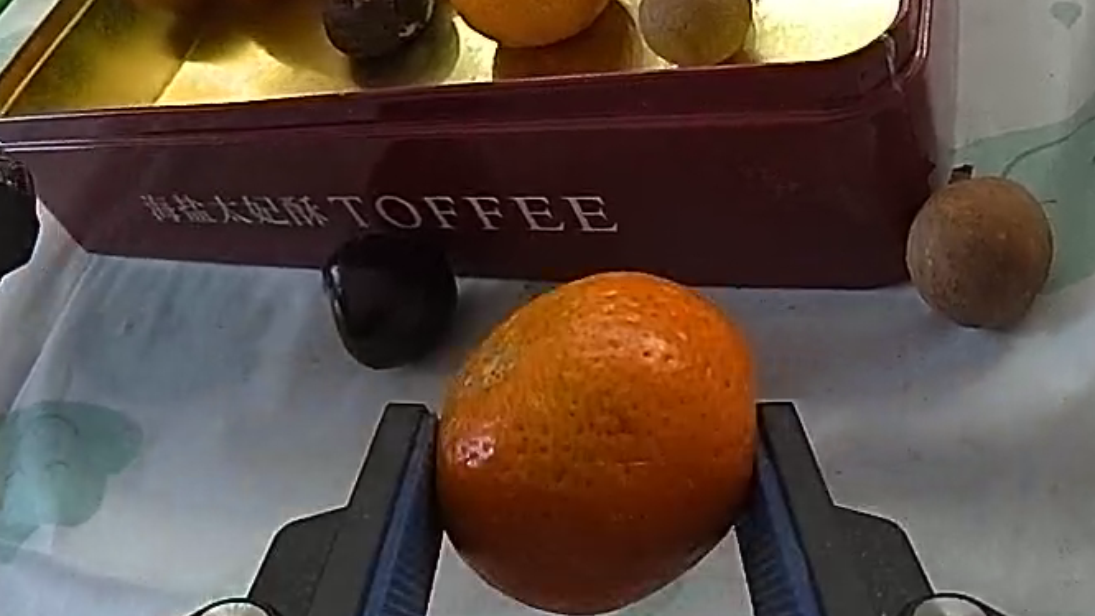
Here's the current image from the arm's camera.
The tangerine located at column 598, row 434 or the dark round fruit located at column 389, row 285, which is larger in reality?
The tangerine
Is the brown round fruit located at column 973, row 247 to the right of the tangerine or to the left of it, in the image?
Right
Looking at this image, is the tangerine placed to the right or the left of the dark round fruit located at column 389, row 285?
Right
Which way does the tangerine have to go in the picture to reach the brown round fruit located at column 973, row 247? Up or down?
Up
To get the tangerine over to the dark round fruit located at column 389, row 285, would it have to move closer to the camera or farther from the camera?
Farther
In this wrist-camera image, is the tangerine farther from the camera than the brown round fruit located at column 973, row 247 or closer to it?
Closer
